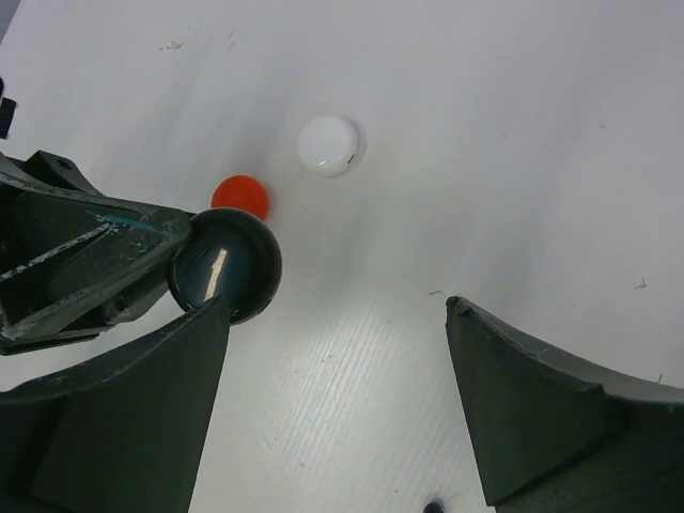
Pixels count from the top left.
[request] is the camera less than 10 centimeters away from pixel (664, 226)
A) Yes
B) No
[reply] B)
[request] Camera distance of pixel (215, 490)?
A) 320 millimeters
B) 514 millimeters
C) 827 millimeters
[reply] A)
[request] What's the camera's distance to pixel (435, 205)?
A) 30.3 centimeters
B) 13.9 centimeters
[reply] A)
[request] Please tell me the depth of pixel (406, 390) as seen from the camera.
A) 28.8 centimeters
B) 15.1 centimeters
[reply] A)
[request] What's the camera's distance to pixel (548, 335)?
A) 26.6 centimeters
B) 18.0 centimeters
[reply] A)
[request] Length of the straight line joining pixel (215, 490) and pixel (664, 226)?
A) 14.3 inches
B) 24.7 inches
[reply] A)
